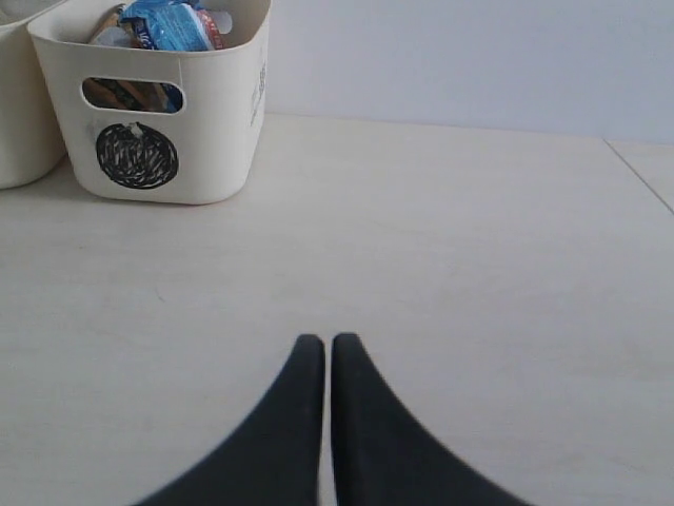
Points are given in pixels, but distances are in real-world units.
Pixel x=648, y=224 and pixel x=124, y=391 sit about 482mm from each other.
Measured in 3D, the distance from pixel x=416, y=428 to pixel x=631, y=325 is 375mm.
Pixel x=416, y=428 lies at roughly 79mm from the camera.
